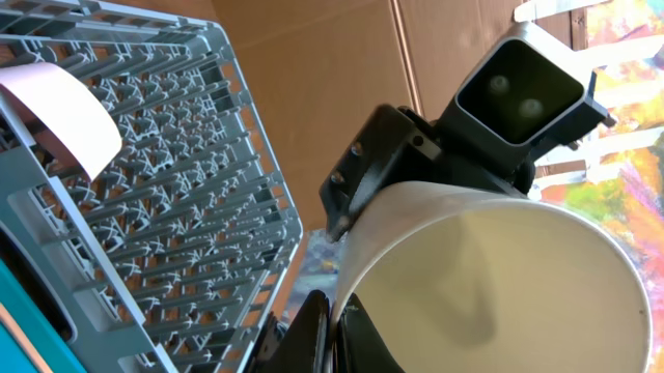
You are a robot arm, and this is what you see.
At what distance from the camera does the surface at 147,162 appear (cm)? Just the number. 48.7
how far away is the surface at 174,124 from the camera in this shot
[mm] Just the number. 566
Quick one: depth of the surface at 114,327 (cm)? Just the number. 33.4
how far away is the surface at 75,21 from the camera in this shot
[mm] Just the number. 403
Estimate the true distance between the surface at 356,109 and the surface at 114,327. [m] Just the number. 0.752
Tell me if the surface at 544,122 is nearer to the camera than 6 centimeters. no
